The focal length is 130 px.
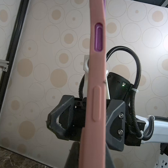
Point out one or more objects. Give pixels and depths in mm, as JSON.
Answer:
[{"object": "pink phone case", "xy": [94, 84], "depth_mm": 71}]

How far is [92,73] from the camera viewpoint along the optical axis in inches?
2.87

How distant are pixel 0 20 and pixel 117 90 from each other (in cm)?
71.7

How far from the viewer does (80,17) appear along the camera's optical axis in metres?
0.727

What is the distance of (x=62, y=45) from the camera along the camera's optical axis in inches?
29.42

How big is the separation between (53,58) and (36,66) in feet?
0.378

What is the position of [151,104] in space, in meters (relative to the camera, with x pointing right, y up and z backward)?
(0.367, -0.103, -0.680)

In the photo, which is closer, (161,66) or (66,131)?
(66,131)

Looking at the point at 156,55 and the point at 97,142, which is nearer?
the point at 97,142

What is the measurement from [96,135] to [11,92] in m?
0.868

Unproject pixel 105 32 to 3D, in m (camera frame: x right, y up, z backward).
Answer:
(0.014, 0.032, -0.081)

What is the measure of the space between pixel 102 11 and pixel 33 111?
0.793 meters

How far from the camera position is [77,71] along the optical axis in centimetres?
73.8

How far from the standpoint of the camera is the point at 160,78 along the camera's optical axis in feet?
2.190

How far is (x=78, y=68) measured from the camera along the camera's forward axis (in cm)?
73.7

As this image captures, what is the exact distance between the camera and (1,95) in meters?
0.791

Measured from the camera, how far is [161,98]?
0.671 meters

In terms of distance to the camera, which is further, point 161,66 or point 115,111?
point 161,66
